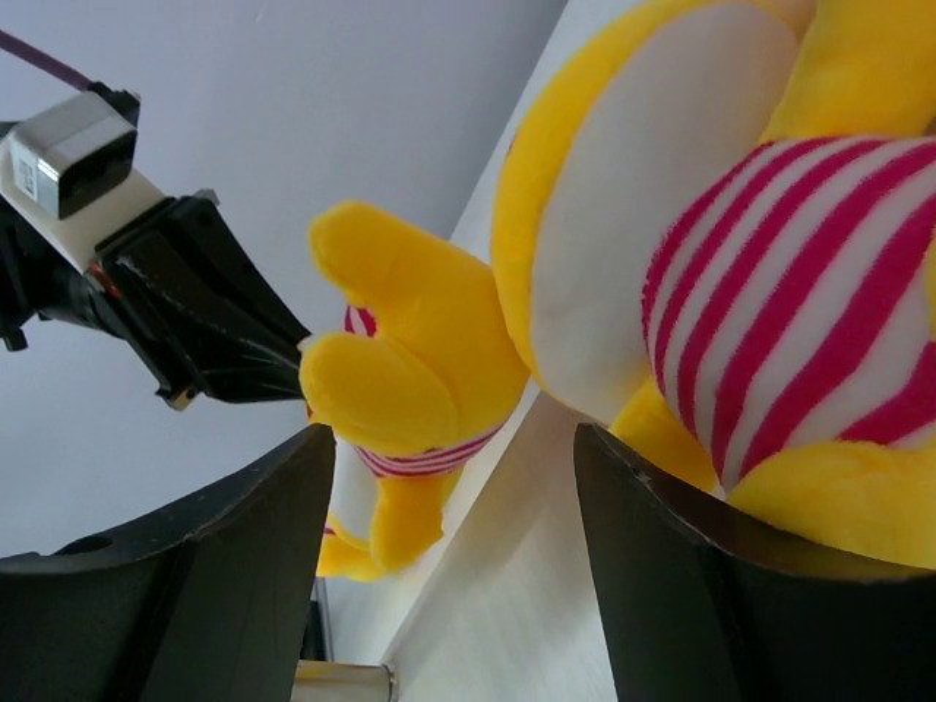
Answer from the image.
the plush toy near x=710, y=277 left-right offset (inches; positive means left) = -2
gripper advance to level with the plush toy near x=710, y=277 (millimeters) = 5
